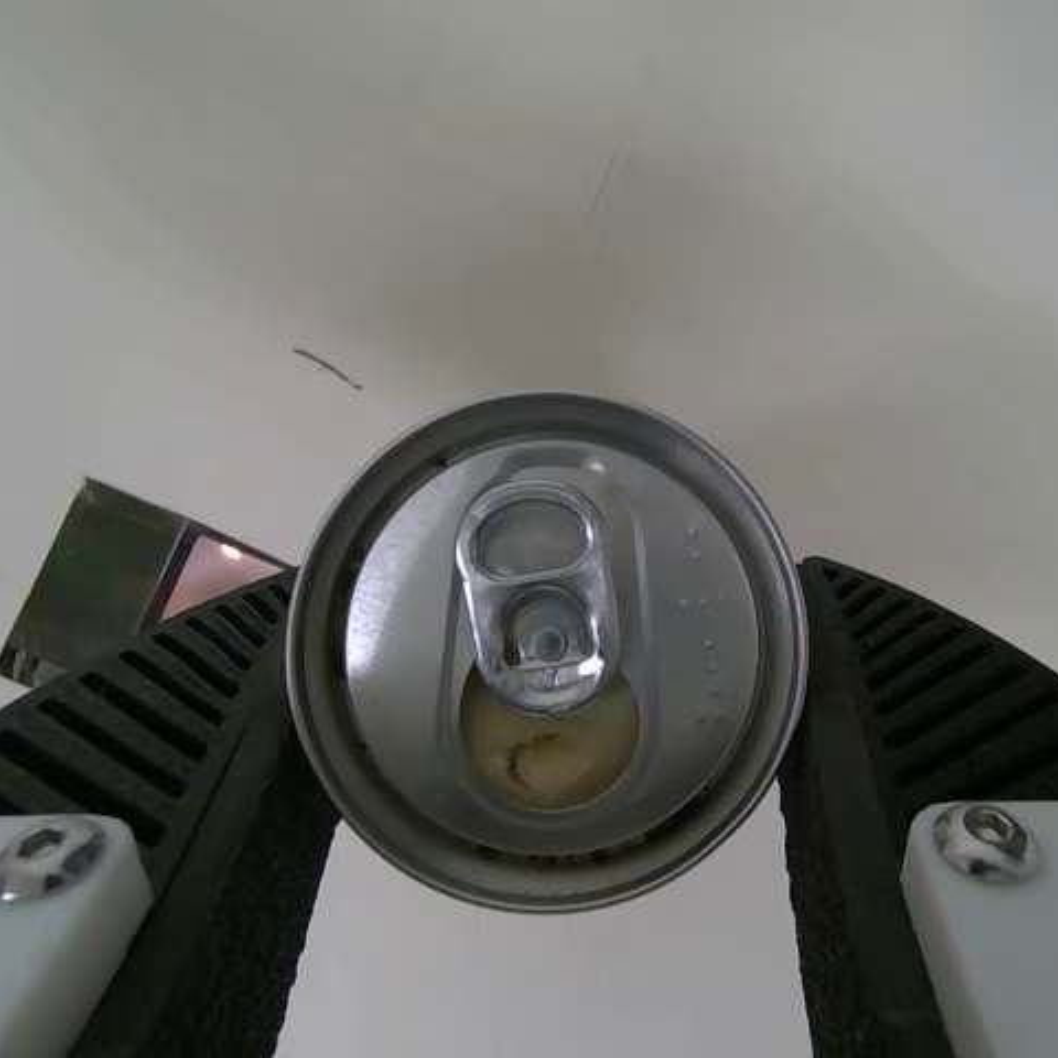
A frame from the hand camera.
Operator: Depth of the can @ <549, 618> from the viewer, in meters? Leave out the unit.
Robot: 0.088
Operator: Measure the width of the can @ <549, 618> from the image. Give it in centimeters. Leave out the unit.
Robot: 5.3
